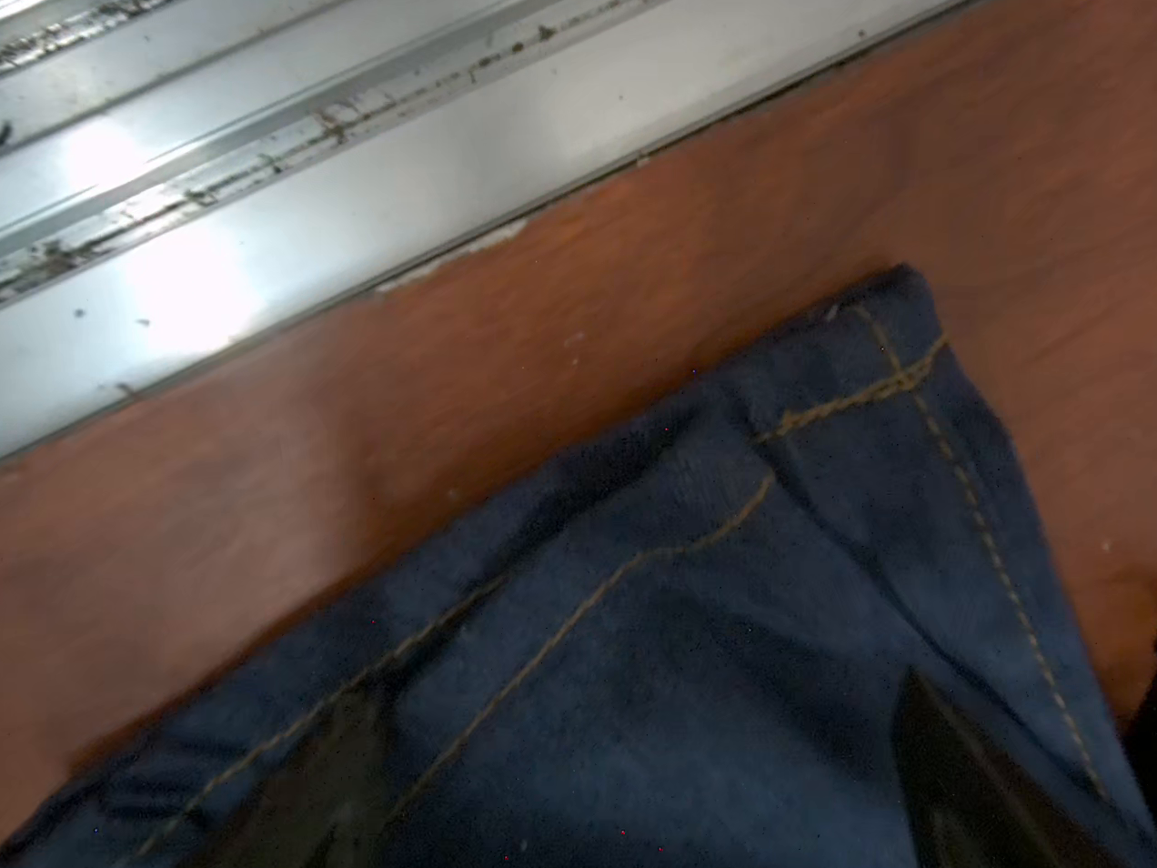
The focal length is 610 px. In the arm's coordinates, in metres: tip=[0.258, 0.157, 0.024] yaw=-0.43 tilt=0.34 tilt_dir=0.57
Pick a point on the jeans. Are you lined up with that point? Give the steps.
Jeans: pixel (672, 621)
Where the gripper would land: (629, 682)
Error right in the image: about 0.007 m
Error up in the image: about 0.008 m
Image right, in the arm's axes = (cos(yaw), sin(yaw)) = (cos(-0.43), sin(-0.43)) = (0.909, -0.417)
Image up, in the arm's axes = (-sin(yaw), cos(yaw)) = (0.417, 0.909)
Move = error right * image right + error up * image up = 0.007 * (0.909, -0.417) + 0.008 * (0.417, 0.909) = (0.010, 0.004) m
New position = tip + move = (0.258, 0.157) + (0.010, 0.004) = (0.268, 0.161) m
Length of the move = sqrt(0.010^2 + 0.004^2) = 0.011 m
Lined up (within 0.02 m)? 0.011 < 0.02, so yes
